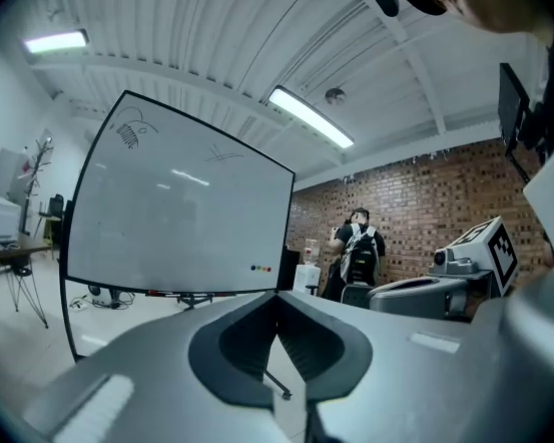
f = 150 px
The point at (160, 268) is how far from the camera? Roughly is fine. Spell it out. two feet
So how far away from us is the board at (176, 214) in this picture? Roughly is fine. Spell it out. two feet
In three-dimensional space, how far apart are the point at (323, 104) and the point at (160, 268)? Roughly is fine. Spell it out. eight feet
